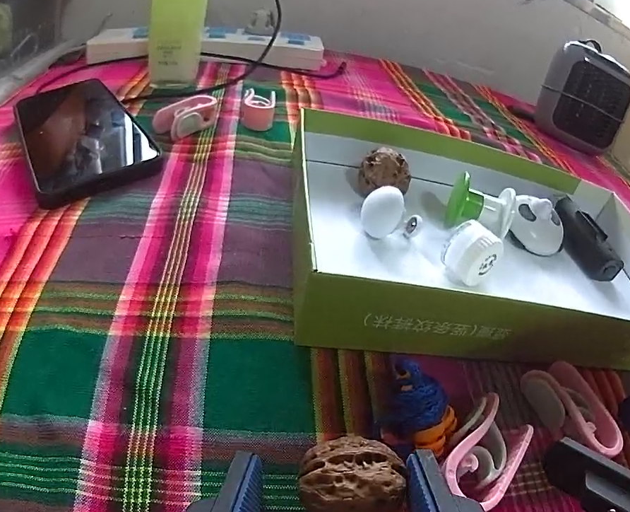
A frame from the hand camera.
Of the spot at (321, 277) and the spot at (437, 368), the shallower in depth is the spot at (321, 277).
Of the spot at (319, 32) and the spot at (401, 79), the camera is farther from the spot at (319, 32).
Comparing the spot at (308, 155) with the spot at (203, 371), the object at greater depth is the spot at (308, 155).
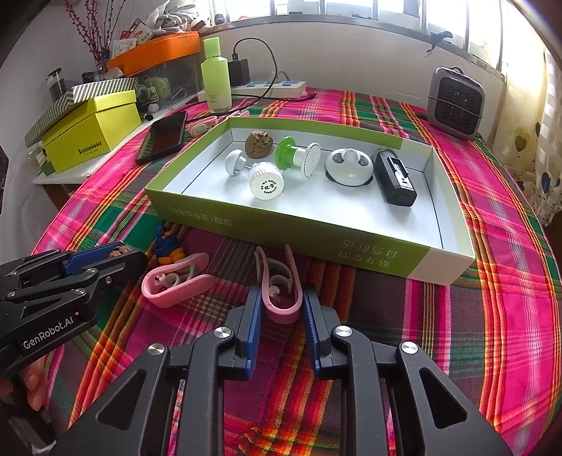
Of the spot at (322, 55) and the spot at (200, 221), the shallower in depth is the spot at (200, 221).
Of the spot at (372, 206) and the spot at (404, 256), the camera is farther from the spot at (372, 206).
Comparing the spot at (310, 131) with the spot at (331, 185), the object at greater depth is the spot at (310, 131).
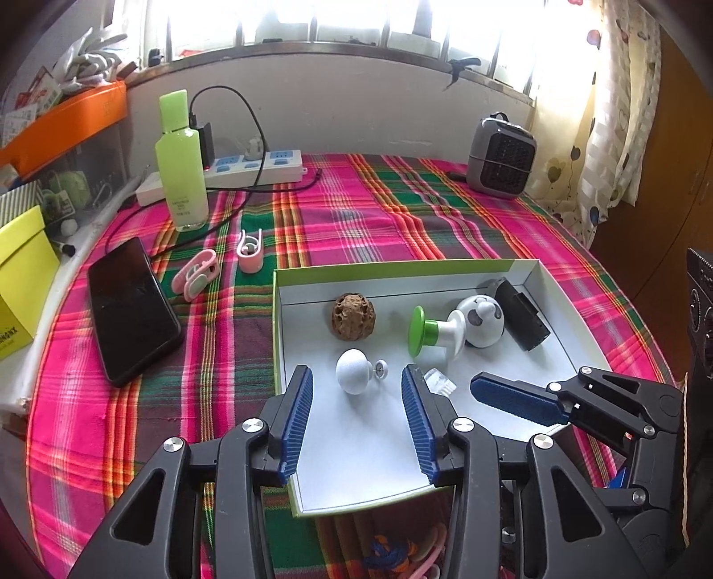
Of the spot at (198, 116) and the spot at (191, 307), the shallower in depth is the spot at (191, 307).
Of the spot at (305, 206) and the spot at (256, 398), the camera is farther from the spot at (305, 206).
Comparing the spot at (526, 217) with the spot at (378, 329), the object at greater depth is the spot at (526, 217).
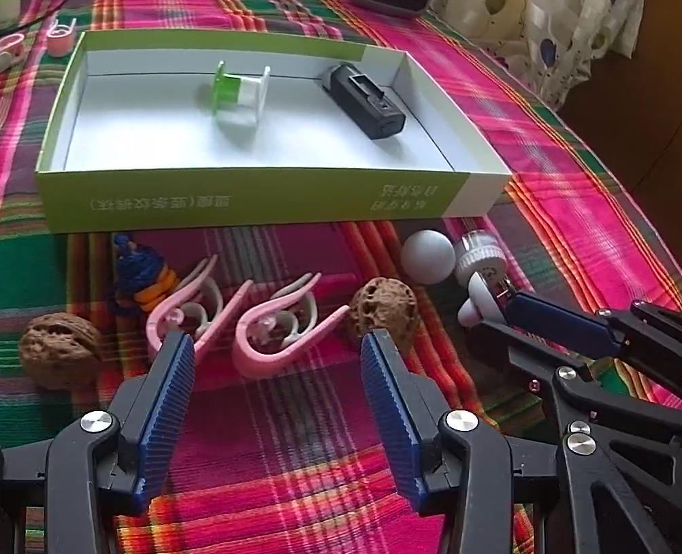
Of the spot at (27, 43) and the spot at (82, 321), the shallower in depth is the spot at (82, 321).
Of the spot at (350, 279) and the spot at (154, 477), the camera is farther from the spot at (350, 279).
Comparing the spot at (468, 320) with the spot at (581, 87), the object at greater depth is the spot at (581, 87).
